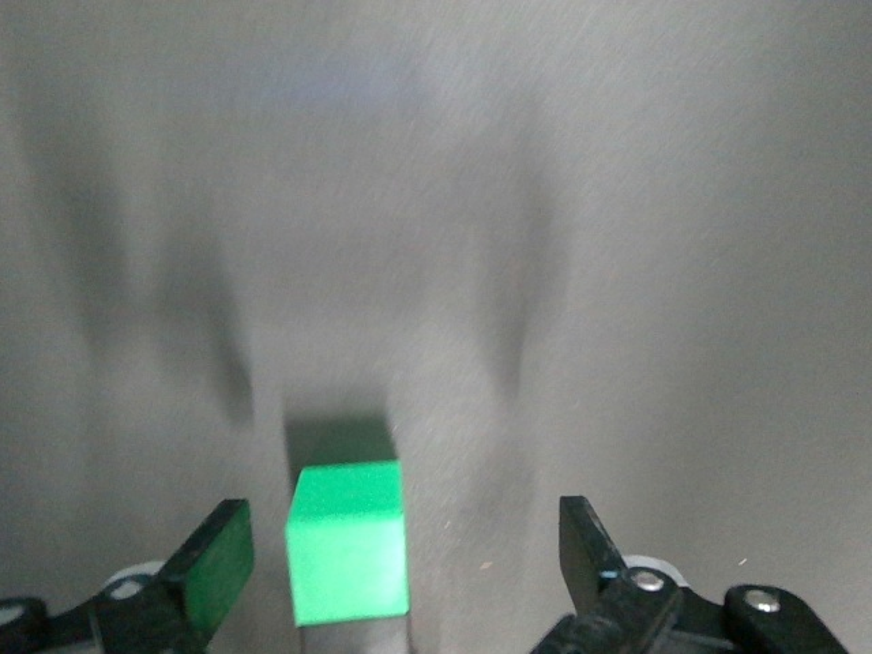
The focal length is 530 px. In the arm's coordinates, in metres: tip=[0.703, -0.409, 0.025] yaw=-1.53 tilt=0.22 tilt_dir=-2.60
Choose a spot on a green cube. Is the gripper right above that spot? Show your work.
Green cube: at (348, 559)
Going straight down, the gripper lands at: (407, 532)
Error right in the picture ≈ -0.018 m
Error up in the picture ≈ -0.004 m
Picture right, in the arm's axes = (cos(yaw), sin(yaw)) = (cos(-1.53), sin(-1.53)) = (0.041, -0.999)
Picture up, in the arm's axes = (-sin(yaw), cos(yaw)) = (0.999, 0.041)
Move = error right × picture right + error up × picture up = -0.018 × (0.041, -0.999) + (-0.004) × (0.999, 0.041) = (-0.005, 0.018) m
Goal = tip + move = (0.703, -0.409) + (-0.005, 0.018) = (0.698, -0.391) m
Distance to move = √((-0.005)² + 0.018²) = 0.019 m
Lined up (within 0.02 m)? 0.019 < 0.02, so yes
